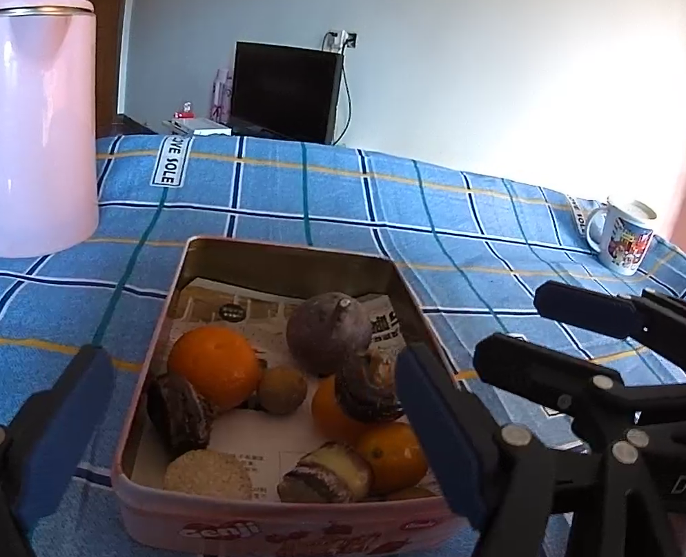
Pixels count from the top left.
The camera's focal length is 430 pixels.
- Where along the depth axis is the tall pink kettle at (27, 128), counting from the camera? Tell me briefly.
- The tall pink kettle at (27, 128) has a depth from the camera of 23.8 cm.
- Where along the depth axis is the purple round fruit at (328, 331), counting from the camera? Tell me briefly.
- The purple round fruit at (328, 331) has a depth from the camera of 23.3 cm.
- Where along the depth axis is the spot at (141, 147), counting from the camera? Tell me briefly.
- The spot at (141, 147) has a depth from the camera of 43.6 cm.
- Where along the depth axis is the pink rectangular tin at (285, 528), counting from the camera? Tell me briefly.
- The pink rectangular tin at (285, 528) has a depth from the camera of 13.2 cm.
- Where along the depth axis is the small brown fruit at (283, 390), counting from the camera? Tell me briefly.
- The small brown fruit at (283, 390) has a depth from the camera of 21.2 cm.
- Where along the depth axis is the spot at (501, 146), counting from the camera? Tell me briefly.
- The spot at (501, 146) has a depth from the camera of 137.0 cm.
